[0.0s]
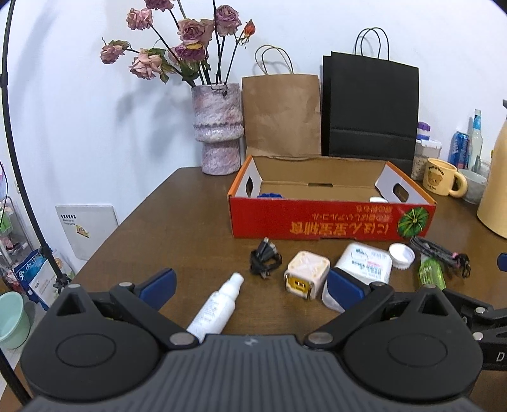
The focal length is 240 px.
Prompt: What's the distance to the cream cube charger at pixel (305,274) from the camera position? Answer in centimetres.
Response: By my estimate, the cream cube charger at pixel (305,274) is 24.3 cm from the camera.

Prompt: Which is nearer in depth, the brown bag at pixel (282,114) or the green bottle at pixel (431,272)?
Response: Between the brown bag at pixel (282,114) and the green bottle at pixel (431,272), the one more in the foreground is the green bottle.

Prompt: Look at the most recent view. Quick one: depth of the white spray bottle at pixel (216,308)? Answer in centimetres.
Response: Along the camera's viewing axis, the white spray bottle at pixel (216,308) is 21.5 cm out.

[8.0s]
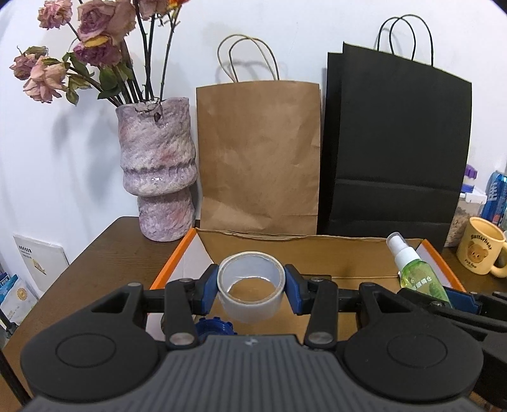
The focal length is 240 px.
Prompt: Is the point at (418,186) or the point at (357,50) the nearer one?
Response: Measured from the camera, the closer of the point at (418,186) and the point at (357,50) is the point at (357,50).

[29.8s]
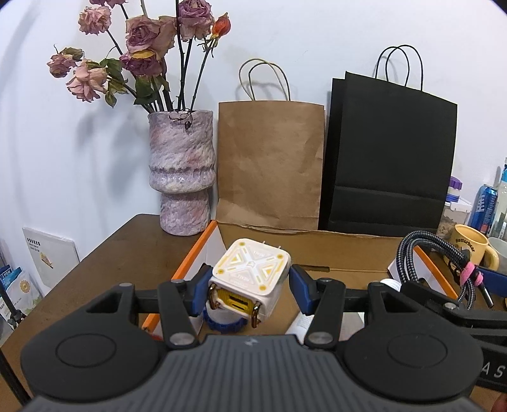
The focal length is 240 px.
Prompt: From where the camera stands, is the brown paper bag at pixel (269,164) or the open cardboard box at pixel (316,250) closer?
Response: Looking at the brown paper bag at pixel (269,164) and the open cardboard box at pixel (316,250), what sits nearer the lens is the open cardboard box.

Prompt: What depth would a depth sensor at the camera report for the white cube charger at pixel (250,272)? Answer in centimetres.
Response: In camera coordinates, the white cube charger at pixel (250,272) has a depth of 13.5 cm.

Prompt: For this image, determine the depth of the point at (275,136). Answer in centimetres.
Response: From the viewpoint of this photo, the point at (275,136) is 42.3 cm away.

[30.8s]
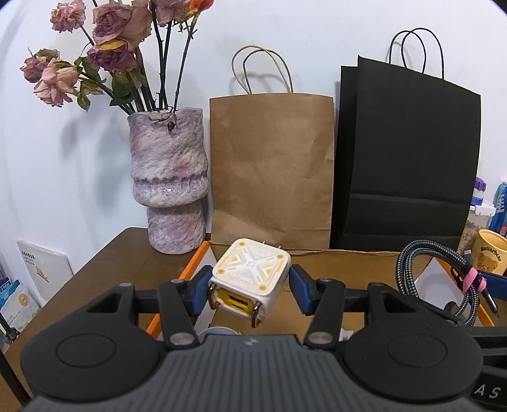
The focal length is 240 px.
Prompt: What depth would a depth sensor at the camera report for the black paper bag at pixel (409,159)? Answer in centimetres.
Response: The depth of the black paper bag at pixel (409,159) is 28.9 cm.

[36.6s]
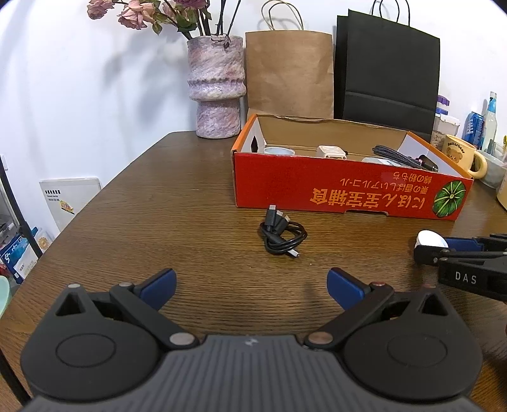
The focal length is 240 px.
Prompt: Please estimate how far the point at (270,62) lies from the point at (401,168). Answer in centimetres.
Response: Straight-line distance, the point at (270,62) to the point at (401,168): 40.6 cm.

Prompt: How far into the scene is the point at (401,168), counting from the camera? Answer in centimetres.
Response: The distance between the camera and the point at (401,168) comes out to 22.6 cm.

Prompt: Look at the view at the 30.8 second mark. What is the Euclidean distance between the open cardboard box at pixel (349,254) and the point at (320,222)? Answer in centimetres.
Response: As the crow flies, the open cardboard box at pixel (349,254) to the point at (320,222) is 10.3 cm.

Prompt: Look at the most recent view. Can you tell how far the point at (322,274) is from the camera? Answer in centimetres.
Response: Looking through the camera, the point at (322,274) is about 19.8 cm away.

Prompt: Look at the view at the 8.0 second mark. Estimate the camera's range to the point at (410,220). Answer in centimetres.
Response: Seen from the camera, the point at (410,220) lies at a depth of 33.6 cm.

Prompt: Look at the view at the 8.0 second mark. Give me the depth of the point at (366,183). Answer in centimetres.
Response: The estimated depth of the point at (366,183) from the camera is 32.2 cm.

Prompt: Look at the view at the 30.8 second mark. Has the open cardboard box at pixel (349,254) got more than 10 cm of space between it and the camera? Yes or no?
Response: Yes.

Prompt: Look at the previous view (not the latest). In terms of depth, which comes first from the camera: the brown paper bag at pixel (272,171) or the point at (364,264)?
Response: Of the brown paper bag at pixel (272,171) and the point at (364,264), the one in front from the camera's view is the point at (364,264).

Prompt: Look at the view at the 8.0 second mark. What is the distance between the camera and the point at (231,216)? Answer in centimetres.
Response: The point at (231,216) has a depth from the camera of 41.3 cm.

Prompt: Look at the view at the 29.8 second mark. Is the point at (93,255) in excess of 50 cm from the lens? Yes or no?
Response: No.

